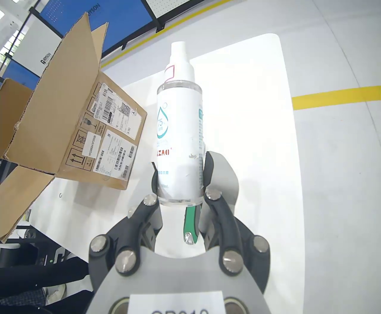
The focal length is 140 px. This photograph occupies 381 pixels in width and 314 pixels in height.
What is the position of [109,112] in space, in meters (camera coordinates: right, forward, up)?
(-0.174, 0.320, 0.093)

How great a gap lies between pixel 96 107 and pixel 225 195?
31.8 centimetres

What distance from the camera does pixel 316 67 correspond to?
885 mm

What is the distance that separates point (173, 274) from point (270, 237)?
0.722ft

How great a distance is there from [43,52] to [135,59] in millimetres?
1802

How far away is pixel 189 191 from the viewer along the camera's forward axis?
0.10 meters

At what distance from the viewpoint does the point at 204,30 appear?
1538 millimetres

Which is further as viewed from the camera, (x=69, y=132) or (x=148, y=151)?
(x=148, y=151)

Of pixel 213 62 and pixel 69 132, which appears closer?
pixel 69 132

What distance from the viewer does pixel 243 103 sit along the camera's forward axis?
304mm

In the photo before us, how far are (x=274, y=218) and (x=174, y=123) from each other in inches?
8.64

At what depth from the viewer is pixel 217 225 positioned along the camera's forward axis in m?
0.07

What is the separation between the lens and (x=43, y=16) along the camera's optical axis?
1718 millimetres

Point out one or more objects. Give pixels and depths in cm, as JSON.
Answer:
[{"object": "box", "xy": [98, 130], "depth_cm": 30.0}, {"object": "bottle", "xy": [178, 119], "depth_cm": 10.4}, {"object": "green handle", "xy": [190, 226], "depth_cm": 24.7}]

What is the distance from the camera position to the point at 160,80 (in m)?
0.46

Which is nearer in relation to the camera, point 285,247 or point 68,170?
point 285,247

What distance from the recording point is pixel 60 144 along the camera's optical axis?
23.1cm

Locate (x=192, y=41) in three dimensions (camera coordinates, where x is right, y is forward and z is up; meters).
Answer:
(0.061, 1.554, 1.249)
